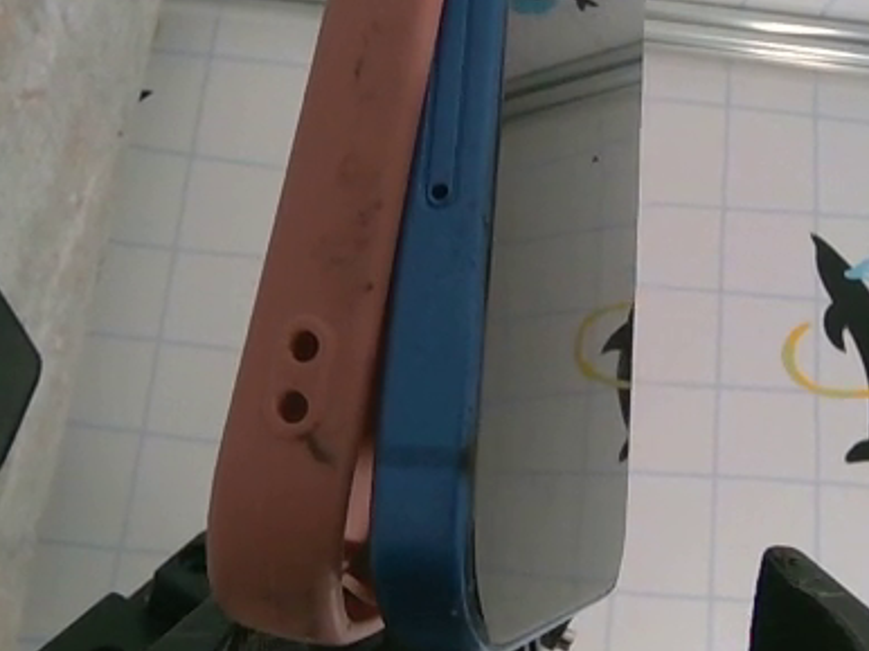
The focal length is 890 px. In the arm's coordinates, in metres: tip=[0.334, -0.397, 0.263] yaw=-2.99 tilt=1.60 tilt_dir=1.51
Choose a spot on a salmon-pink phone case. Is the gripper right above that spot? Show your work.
Salmon-pink phone case: at (341, 224)
Going straight down, the gripper lands at: (529, 598)
Error right in the image: about 0.046 m (measured in the arm's xy plane; from this camera angle, the point appears left of the landing spot)
Error up in the image: about -0.002 m
Image right, in the arm's axes = (cos(yaw), sin(yaw)) = (cos(-2.99), sin(-2.99)) = (-0.989, -0.151)
Image up, in the arm's axes = (-sin(yaw), cos(yaw)) = (0.151, -0.989)
Move = error right * image right + error up * image up = 0.046 * (-0.989, -0.151) + (-0.002) * (0.151, -0.989) = (-0.046, -0.005) m
Target = tip + move = (0.334, -0.397) + (-0.046, -0.005) = (0.288, -0.402) m
Length of the move = sqrt((-0.046)^2 + (-0.005)^2) = 0.046 m
Lined up (within 0.02 m)? 0.046 >= 0.02, so no
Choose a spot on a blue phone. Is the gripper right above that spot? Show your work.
Blue phone: at (532, 201)
Going straight down, the gripper lands at: (529, 598)
Error right in the image: about 0.044 m
Error up in the image: about -0.012 m (measured in the arm's xy plane; from this camera angle, the point appears above the landing spot)
Image right, in the arm's axes = (cos(yaw), sin(yaw)) = (cos(-2.99), sin(-2.99)) = (-0.989, -0.151)
Image up, in the arm's axes = (-sin(yaw), cos(yaw)) = (0.151, -0.989)
Move = error right * image right + error up * image up = 0.044 * (-0.989, -0.151) + (-0.012) * (0.151, -0.989) = (-0.045, 0.005) m
Target = tip + move = (0.334, -0.397) + (-0.045, 0.005) = (0.289, -0.392) m
Length of the move = sqrt((-0.045)^2 + 0.005^2) = 0.045 m
Lined up (within 0.02 m)? 0.045 >= 0.02, so no
